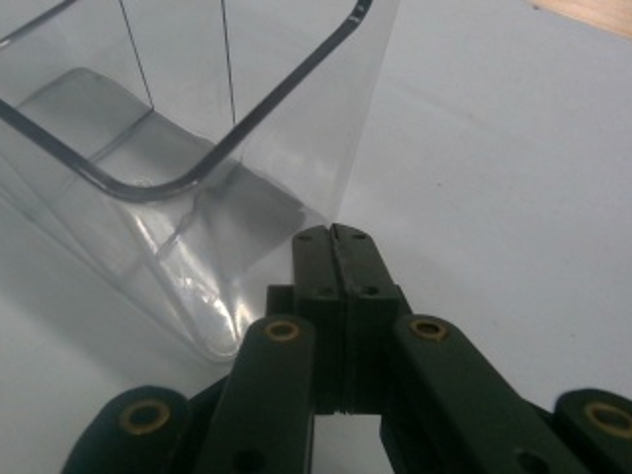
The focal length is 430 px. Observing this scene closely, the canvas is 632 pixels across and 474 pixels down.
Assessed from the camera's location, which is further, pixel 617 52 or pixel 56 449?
pixel 617 52

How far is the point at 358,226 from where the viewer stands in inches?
5.79

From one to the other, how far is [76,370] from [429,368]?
0.101 meters

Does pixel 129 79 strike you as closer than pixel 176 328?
No

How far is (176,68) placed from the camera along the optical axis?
0.178 metres

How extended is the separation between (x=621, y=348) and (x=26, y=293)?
18.1 cm

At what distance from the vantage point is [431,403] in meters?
0.058

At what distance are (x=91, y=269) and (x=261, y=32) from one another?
13.1 centimetres

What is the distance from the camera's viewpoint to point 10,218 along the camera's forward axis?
135 mm

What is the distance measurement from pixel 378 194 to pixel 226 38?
0.102 metres

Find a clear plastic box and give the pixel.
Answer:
(117, 127)

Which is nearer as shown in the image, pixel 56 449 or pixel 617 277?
pixel 56 449

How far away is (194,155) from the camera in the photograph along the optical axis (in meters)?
0.158

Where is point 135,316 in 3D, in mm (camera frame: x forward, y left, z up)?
(114, 49, -22)

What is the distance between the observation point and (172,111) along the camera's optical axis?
16.7 cm

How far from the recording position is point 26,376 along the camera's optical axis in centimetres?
11.4

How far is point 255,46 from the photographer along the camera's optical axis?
0.187m

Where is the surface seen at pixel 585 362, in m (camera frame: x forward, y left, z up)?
(0.132, -0.080, -0.037)
